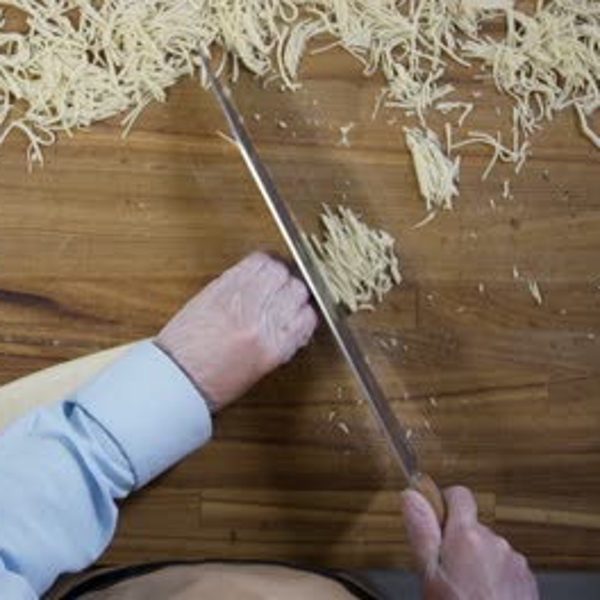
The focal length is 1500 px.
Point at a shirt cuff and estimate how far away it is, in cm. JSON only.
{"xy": [148, 410], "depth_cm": 108.6}
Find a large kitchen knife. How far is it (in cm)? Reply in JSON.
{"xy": [326, 305], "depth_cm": 109.9}
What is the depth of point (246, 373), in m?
1.117
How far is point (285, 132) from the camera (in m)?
1.142
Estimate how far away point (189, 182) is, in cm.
113.9
